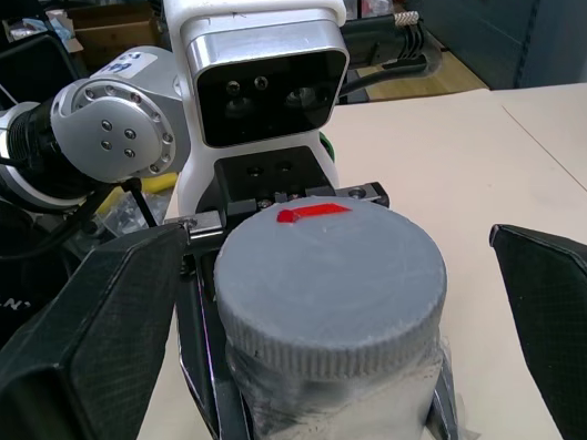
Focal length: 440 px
the lid @ (331, 285) z-depth (centimeters)	8.1
the point at (37, 178) z-depth (centimeters)	25.3
the point at (190, 79) z-depth (centimeters)	11.3
